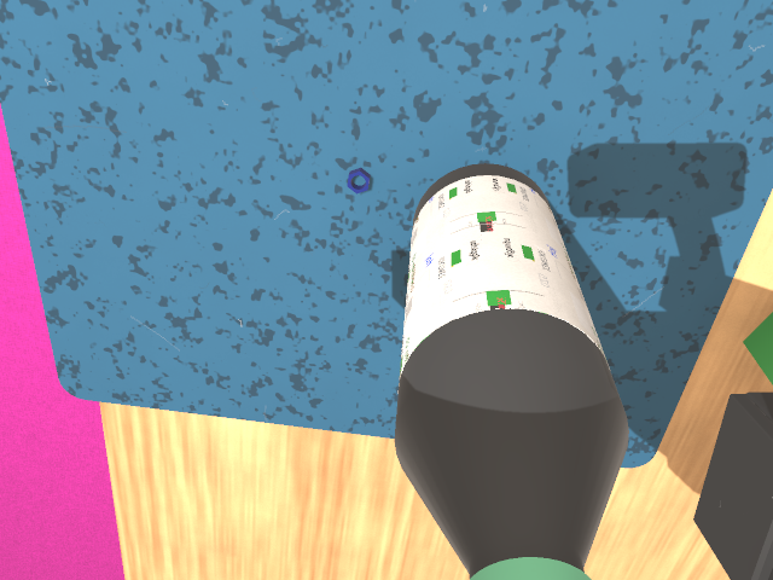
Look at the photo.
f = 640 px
1. For the next grasp on the bottle at [504, 382], shift left or shift right?
right
2. What's the straight-line gap from fingertip to the spot at pixel [335, 512]?
347 millimetres
3. How far should I advance the hand so its fingertips are level with the bottle at [504, 382]?
64 millimetres
